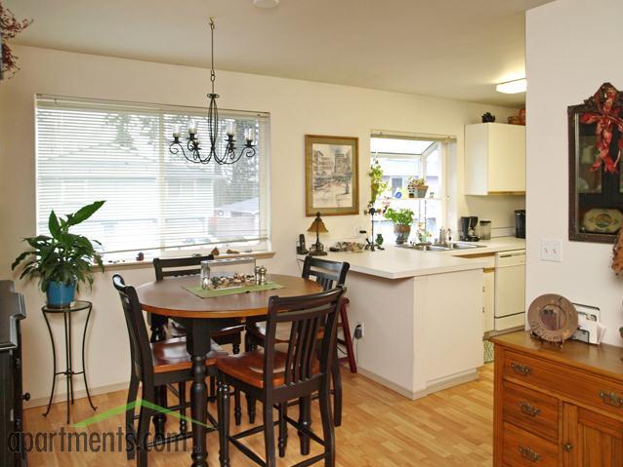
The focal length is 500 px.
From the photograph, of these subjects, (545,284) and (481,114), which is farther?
(481,114)

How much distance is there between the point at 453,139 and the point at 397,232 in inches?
48.1

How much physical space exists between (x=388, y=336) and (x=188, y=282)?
58.7 inches

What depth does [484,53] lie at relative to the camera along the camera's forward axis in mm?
3620

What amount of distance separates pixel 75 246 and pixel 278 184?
174 cm

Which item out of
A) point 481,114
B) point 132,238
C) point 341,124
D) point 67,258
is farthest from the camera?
point 481,114

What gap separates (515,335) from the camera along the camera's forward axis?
2453mm

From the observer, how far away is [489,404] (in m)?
3.34

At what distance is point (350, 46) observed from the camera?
11.2ft

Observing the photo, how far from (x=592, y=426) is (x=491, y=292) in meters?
2.81

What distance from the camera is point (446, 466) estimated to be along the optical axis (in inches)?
102

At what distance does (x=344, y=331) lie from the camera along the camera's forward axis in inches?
152

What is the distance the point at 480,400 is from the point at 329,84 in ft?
9.58

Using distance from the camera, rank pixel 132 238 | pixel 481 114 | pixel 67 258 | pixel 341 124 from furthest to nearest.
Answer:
1. pixel 481 114
2. pixel 341 124
3. pixel 132 238
4. pixel 67 258

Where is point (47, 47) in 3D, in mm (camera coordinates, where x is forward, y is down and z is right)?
(3347, -1254, -1776)

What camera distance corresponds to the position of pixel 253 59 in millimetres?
3726

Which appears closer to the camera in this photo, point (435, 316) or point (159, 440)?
point (159, 440)

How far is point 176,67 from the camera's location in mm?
3851

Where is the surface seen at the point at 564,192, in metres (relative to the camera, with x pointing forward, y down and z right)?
(2.57, -0.21, 1.31)

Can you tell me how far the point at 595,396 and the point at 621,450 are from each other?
210 millimetres

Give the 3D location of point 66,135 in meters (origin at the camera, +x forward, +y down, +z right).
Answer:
(3.54, -0.70, -1.74)

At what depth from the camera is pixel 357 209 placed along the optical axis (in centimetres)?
478

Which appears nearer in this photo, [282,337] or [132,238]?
[282,337]
